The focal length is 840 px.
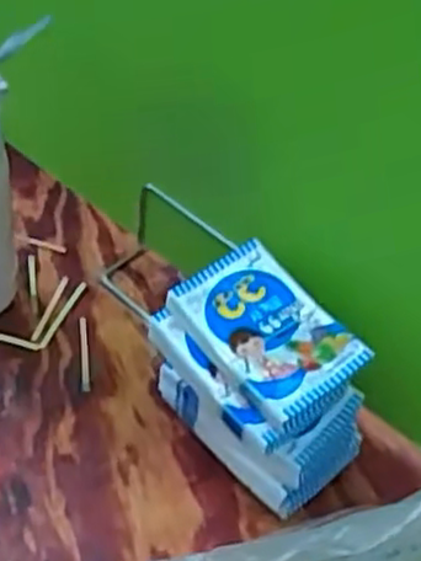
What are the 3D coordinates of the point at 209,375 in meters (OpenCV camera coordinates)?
(-0.001, 0.056, 0.503)

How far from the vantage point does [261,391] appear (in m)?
0.47

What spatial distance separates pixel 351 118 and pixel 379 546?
15.28 inches

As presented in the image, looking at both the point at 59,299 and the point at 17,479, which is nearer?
the point at 17,479

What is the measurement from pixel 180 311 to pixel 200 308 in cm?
1.2

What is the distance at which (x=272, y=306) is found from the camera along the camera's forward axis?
511mm

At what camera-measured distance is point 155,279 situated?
0.66 metres

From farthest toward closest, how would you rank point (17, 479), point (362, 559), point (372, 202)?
point (372, 202) > point (17, 479) > point (362, 559)

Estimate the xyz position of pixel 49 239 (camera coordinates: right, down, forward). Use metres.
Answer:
(-0.130, -0.033, 0.673)

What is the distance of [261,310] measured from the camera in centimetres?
50.9

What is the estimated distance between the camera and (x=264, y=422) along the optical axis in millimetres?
479

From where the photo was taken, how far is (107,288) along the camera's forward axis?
0.64 metres

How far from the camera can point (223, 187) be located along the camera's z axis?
742 mm

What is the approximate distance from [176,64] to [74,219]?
0.19m

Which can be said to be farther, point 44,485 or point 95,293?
point 95,293

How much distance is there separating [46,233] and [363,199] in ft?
0.95

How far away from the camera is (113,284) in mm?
648

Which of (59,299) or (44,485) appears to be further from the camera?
(59,299)

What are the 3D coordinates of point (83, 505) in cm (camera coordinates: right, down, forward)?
(-8.0, 13.9, 53.2)

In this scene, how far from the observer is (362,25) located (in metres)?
0.56

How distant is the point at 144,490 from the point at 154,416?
0.170 ft

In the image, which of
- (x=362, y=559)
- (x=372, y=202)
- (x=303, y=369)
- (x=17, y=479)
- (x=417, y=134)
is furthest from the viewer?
(x=372, y=202)

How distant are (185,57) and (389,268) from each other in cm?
36.6
